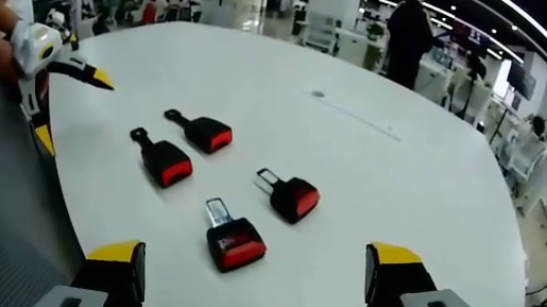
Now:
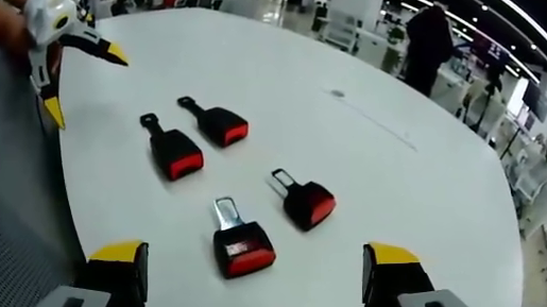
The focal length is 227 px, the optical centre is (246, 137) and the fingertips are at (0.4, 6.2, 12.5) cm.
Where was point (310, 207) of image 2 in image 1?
[295, 201]
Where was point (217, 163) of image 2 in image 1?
[205, 168]
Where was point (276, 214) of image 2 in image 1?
[264, 209]
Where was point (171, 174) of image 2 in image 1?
[163, 182]
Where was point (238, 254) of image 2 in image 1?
[230, 248]
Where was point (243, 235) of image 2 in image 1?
[234, 230]
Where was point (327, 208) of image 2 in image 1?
[312, 201]
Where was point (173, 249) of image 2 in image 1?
[170, 250]
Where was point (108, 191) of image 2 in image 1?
[105, 203]
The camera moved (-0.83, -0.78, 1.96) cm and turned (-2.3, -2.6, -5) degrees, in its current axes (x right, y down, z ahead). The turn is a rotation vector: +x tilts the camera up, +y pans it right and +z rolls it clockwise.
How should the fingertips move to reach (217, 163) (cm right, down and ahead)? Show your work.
In image 1: (205, 168)
Lens distortion: small
Corrected for the turn = (205, 168) rotated by (2.3, 2.6, 5) degrees = (214, 155)
Disparity in y = 155 - 163 = -8 px, too small to triangulate
Estimated depth ~ 30.7 cm
Right of the camera = (x - centre x) * depth / focal length = (217 - 246) * 30.7 / 227 = -3.9 cm
Down from the camera = (y - centre y) * depth / focal length = (163 - 137) * 30.7 / 227 = 3.5 cm
Offset = (right, down, depth) - fingertips = (-3.9, 3.5, 30.7) - (0.4, 6.2, 12.5) = (-4.3, -2.7, 18.2) cm
Would closing now pinch that exact spot? no
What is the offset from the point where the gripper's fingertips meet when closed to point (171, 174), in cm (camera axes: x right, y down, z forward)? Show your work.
In image 1: (163, 182)
Lens distortion: too large to triangulate
Estimated depth ~ 25.6 cm
Right of the camera ~ -8.9 cm
Down from the camera ~ 4.4 cm
Offset = (right, down, depth) - fingertips = (-8.9, 4.4, 25.6) - (0.4, 6.2, 12.5) = (-9.3, -1.8, 13.1) cm
Would closing now pinch that exact spot? no
